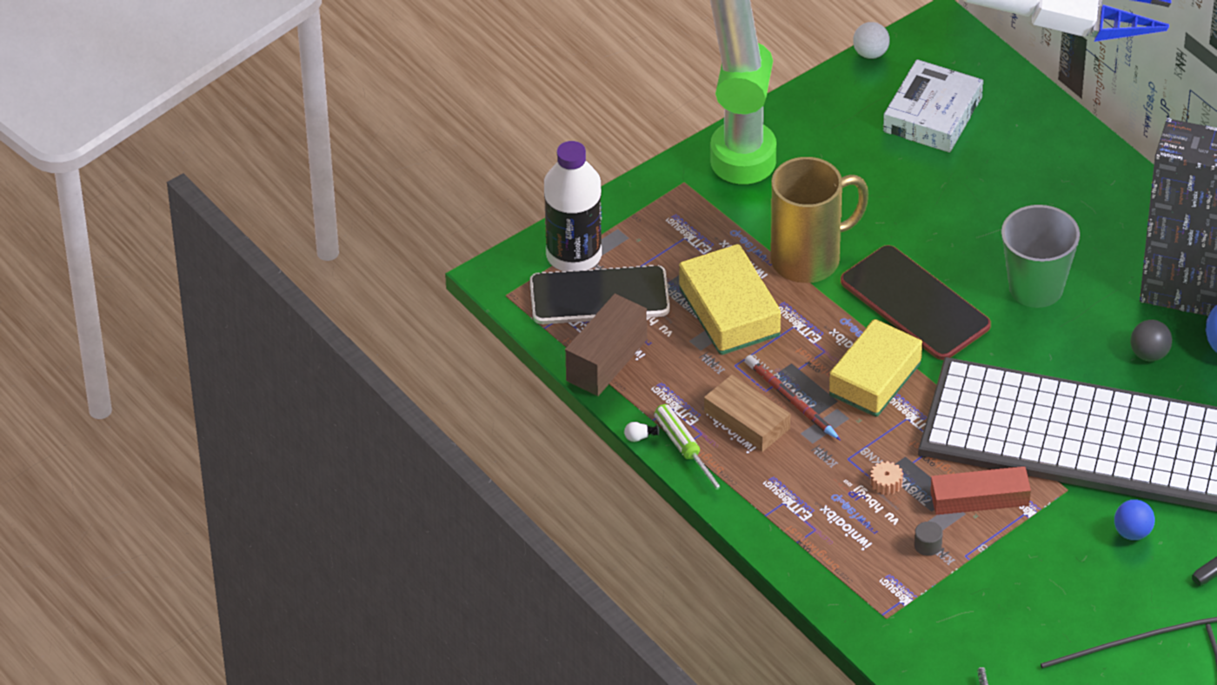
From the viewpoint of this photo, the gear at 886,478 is 15.2 feet away.
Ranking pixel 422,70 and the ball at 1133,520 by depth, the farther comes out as pixel 422,70.
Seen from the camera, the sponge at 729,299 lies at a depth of 15.6 feet.
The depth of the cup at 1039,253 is 15.8 feet.
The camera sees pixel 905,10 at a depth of 20.1 feet.
